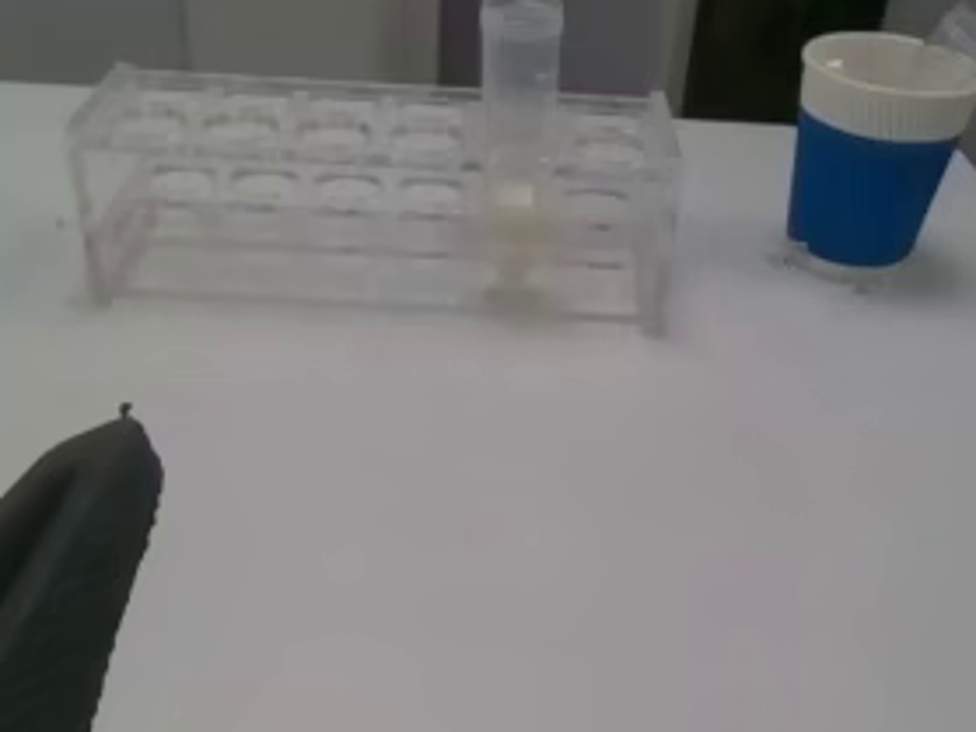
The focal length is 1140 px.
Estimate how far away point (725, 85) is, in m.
2.519
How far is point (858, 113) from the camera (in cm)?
46.7
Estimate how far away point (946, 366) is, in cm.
46.5
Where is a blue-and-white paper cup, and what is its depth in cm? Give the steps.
Location: (890, 85)
Edge pixels: (877, 264), (898, 37)
Apparent size = √((898 − 877)² + (264 − 37)²) = 228 px
Actual size ≈ 10.0 cm
Depth = focal length × actual size ÷ apparent size = 1140 × 10.0 ÷ 228 = 50.0 cm
